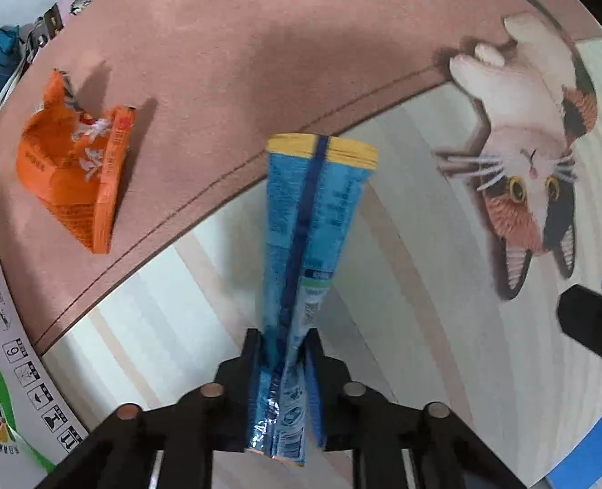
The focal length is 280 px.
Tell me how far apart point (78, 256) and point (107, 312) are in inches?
1.44

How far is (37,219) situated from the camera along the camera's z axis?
0.116 meters

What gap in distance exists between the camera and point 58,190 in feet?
0.303

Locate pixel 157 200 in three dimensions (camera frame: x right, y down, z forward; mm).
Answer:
(-68, -22, 118)

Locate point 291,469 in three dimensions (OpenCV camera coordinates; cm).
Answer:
(-0.2, 13.6, 12.7)

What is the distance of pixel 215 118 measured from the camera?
0.117m

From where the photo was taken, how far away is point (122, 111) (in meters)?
0.103

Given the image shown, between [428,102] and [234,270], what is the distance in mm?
129

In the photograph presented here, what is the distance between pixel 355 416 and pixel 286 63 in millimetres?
148

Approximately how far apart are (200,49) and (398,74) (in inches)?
4.06

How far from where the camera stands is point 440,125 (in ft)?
0.396

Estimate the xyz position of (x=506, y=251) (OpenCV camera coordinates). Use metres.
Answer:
(0.118, 0.002, 0.126)

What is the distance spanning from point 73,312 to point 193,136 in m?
0.126

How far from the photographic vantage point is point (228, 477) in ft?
0.406

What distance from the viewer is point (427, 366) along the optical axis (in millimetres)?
130

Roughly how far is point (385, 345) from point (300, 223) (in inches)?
3.03

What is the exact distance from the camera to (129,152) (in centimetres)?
11.7

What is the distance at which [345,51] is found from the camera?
0.116 m
